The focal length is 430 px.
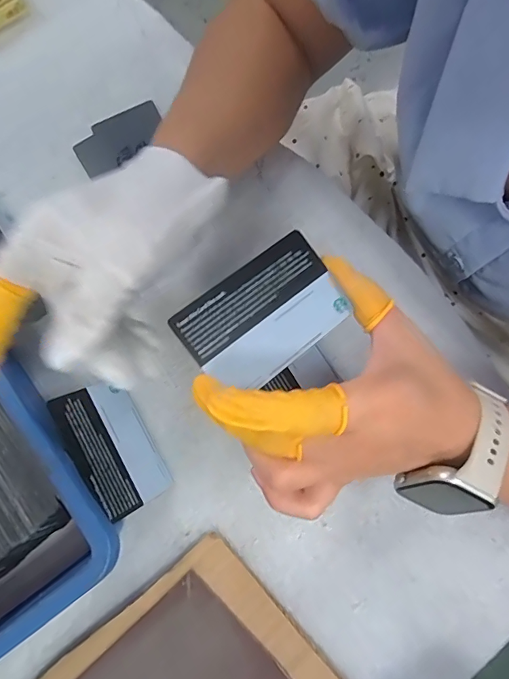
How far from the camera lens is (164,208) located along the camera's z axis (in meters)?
0.216

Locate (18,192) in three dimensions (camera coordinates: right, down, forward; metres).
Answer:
(-0.184, -0.114, 0.335)

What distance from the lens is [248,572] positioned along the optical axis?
0.281 meters

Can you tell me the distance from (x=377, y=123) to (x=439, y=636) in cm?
45.8

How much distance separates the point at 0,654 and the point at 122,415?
0.140 metres

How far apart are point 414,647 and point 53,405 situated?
271 millimetres

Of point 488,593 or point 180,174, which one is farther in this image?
point 488,593

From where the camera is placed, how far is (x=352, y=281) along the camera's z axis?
0.226 metres

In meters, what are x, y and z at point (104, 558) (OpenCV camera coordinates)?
(-0.081, 0.118, 0.231)

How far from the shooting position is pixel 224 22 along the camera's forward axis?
28.1 centimetres

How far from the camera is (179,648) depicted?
0.268 metres

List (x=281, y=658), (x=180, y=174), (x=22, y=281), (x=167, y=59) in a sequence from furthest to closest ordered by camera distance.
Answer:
(x=167, y=59)
(x=281, y=658)
(x=180, y=174)
(x=22, y=281)

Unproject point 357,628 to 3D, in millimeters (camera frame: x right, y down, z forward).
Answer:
(66, 183, 273)

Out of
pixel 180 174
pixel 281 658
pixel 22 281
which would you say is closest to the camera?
pixel 22 281

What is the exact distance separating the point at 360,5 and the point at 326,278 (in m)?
0.166

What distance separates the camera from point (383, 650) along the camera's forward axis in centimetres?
27.0

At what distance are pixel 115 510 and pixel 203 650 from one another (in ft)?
0.340

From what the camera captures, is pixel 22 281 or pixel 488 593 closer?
pixel 22 281

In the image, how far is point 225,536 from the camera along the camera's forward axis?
0.940 feet

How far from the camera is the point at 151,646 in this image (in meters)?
0.270

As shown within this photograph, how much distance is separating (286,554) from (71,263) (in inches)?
8.79

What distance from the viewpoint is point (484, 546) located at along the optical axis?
27.2 centimetres

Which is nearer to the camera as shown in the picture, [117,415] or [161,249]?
[161,249]
